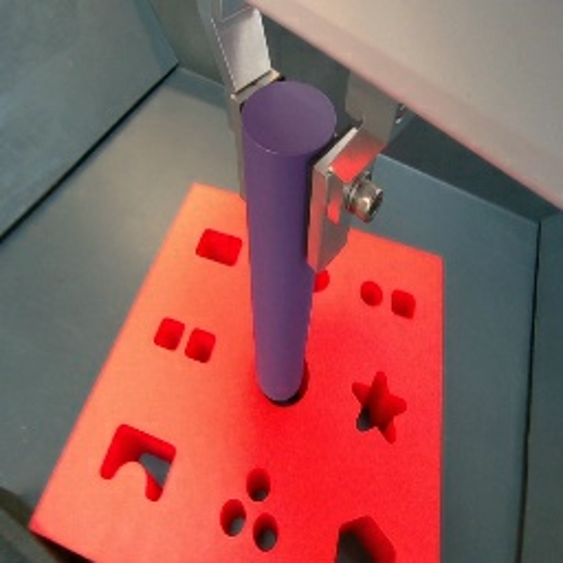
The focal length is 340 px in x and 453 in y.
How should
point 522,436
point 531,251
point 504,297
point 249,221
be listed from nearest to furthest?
1. point 249,221
2. point 522,436
3. point 504,297
4. point 531,251

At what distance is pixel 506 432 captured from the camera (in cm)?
27.5

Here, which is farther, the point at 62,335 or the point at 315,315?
the point at 62,335

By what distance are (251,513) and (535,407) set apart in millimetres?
239

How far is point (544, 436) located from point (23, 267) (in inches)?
18.58

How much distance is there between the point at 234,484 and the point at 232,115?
0.158 m

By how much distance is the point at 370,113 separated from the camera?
0.105 meters

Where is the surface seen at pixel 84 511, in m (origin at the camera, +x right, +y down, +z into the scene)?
(-0.111, 0.101, 0.198)

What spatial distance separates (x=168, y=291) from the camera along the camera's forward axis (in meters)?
0.268

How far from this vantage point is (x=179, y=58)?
0.495 meters

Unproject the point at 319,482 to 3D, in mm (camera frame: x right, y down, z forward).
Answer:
(27, 92, 209)

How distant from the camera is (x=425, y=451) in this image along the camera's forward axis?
218mm

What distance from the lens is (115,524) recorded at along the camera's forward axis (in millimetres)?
196

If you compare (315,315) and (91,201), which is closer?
(315,315)

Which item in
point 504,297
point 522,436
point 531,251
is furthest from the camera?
point 531,251

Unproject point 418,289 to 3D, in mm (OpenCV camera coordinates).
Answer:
(115, 5, 274)

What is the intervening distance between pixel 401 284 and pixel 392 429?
90 mm

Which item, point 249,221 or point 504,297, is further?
point 504,297

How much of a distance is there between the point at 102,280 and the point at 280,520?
0.240m

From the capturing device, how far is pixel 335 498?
0.205m

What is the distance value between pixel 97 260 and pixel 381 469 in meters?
0.294

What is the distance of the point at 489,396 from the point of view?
0.944ft

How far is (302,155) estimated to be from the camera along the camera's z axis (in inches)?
4.44
